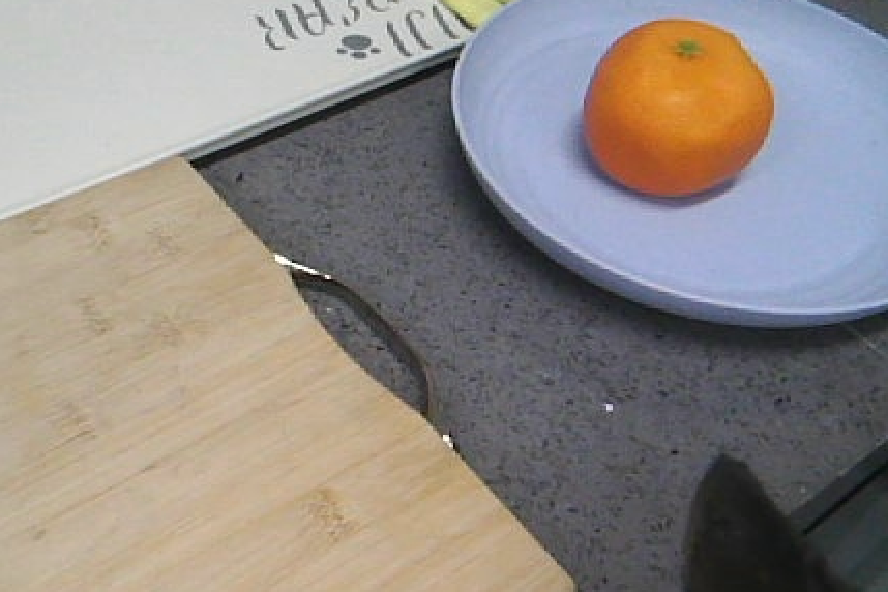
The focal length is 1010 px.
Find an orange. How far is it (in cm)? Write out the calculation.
Location: (679, 100)
Endpoints: (584, 107), (773, 107)
Apparent size = 773 − 584 = 189 px
Physical size ≈ 7.3 cm
Depth = focal length × physical size / apparent size = 1010 × 7.3 / 189 = 39.0 cm
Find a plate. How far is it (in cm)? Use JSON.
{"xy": [868, 195], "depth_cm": 44.7}
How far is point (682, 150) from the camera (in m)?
0.400
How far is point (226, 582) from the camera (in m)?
0.298
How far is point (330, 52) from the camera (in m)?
0.491
